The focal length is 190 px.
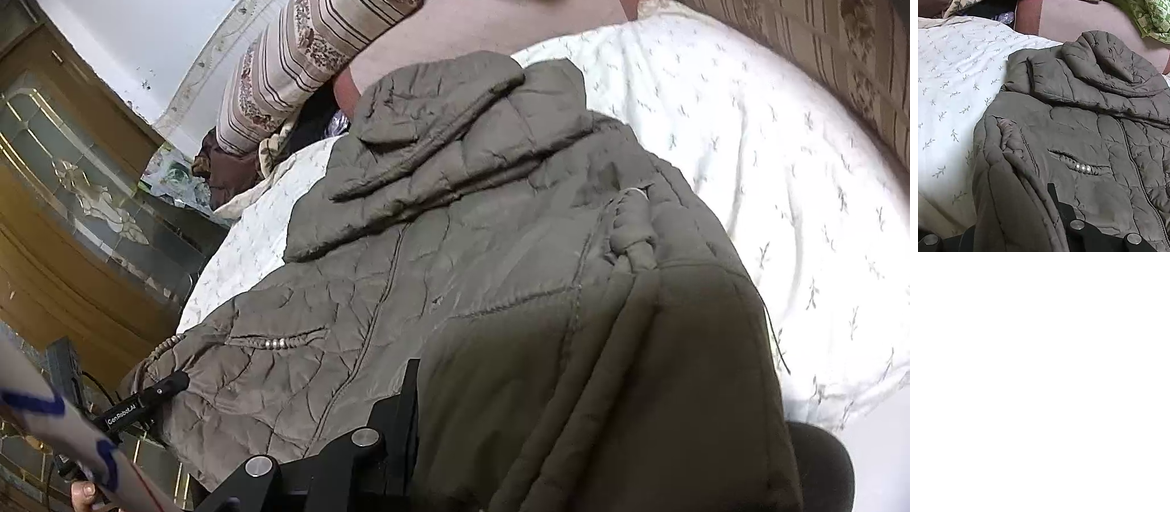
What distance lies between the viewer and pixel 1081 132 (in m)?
0.306

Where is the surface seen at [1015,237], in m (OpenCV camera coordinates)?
(-0.011, 0.044, 0.063)

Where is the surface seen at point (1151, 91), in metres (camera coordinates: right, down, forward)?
(0.257, -0.085, 0.386)

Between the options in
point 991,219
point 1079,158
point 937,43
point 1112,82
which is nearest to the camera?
point 991,219

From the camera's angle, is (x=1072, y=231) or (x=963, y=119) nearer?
(x=1072, y=231)

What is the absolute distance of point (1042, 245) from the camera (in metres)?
0.061

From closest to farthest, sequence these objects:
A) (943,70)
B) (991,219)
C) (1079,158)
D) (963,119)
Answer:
(991,219) < (1079,158) < (963,119) < (943,70)

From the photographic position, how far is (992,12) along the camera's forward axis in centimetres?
68.1

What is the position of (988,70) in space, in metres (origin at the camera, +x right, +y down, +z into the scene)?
(-0.139, -0.142, 0.443)

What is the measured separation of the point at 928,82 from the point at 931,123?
0.492 ft

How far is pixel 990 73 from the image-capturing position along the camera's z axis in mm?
438

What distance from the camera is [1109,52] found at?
0.406m

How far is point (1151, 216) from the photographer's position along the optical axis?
0.221 meters

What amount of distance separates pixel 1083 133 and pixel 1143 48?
2.147ft

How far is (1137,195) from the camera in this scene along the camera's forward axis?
24.0 cm

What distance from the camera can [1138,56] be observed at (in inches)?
19.18

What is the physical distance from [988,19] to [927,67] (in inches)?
15.04

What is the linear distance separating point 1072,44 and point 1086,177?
1.045 feet

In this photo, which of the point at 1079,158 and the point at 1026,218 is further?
the point at 1079,158

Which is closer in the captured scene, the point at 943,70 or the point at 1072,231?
the point at 1072,231

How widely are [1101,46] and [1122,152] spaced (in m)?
0.262

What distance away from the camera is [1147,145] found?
1.054 ft

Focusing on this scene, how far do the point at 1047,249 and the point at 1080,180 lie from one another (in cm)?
19.2
